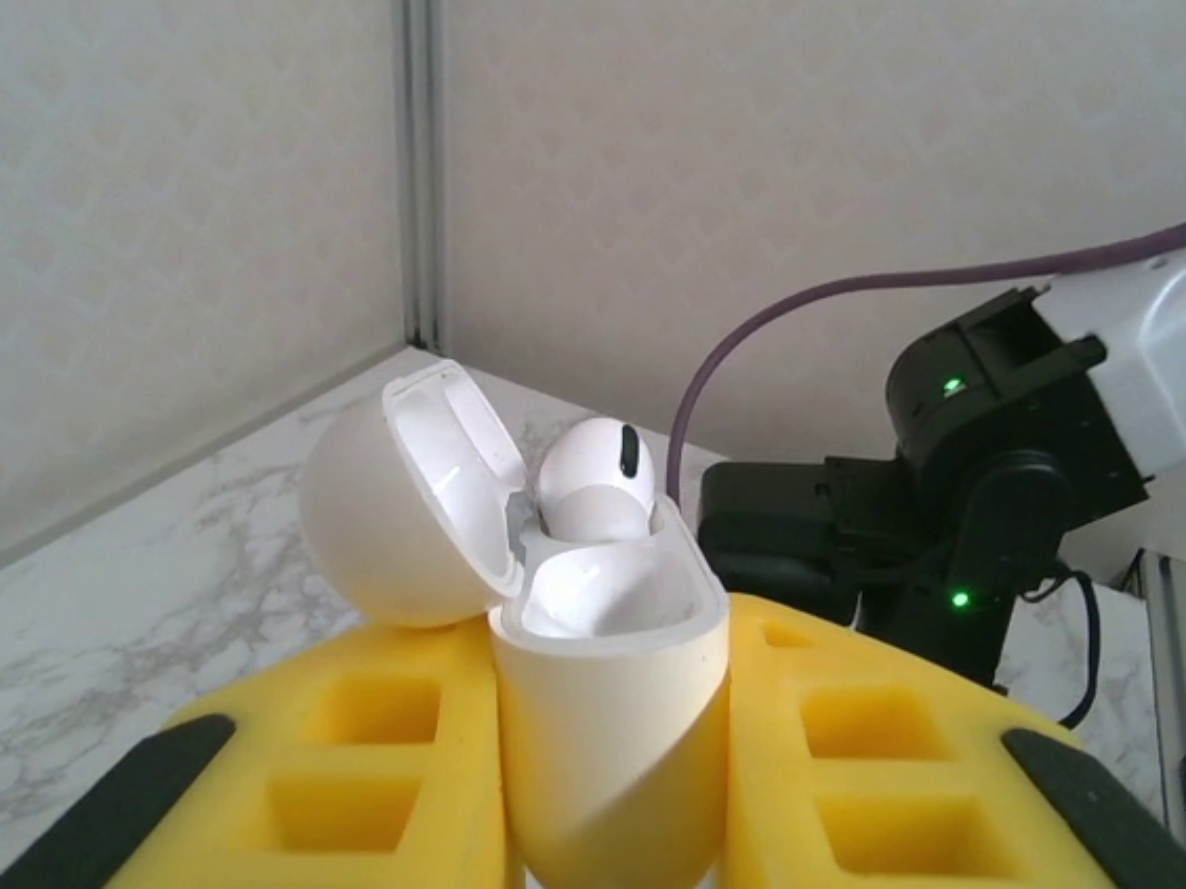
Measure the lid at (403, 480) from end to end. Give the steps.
Physical size ≈ 2.3 cm
Opposite edges: (365, 403), (471, 615)
Size in pixels = √((471 - 365)² + (615 - 403)²) = 237 px
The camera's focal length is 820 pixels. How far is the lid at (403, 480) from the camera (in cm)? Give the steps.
Distance from the camera = focal length × physical size / size in pixels = 820 × 2.3 / 237 = 8.0 cm
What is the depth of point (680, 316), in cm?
79.1
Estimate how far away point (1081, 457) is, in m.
0.260
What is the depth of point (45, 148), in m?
0.525
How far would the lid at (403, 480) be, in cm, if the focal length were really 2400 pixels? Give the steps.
Distance from the camera = focal length × physical size / size in pixels = 2400 × 2.3 / 237 = 23.3 cm
